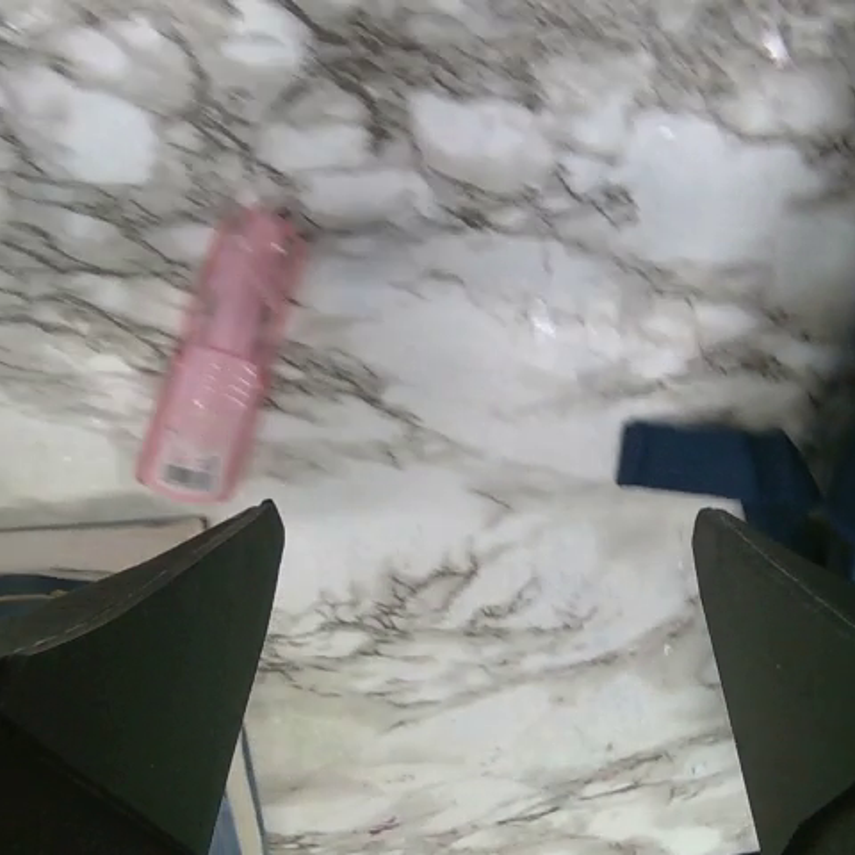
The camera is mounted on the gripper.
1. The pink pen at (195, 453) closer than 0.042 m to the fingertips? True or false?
false
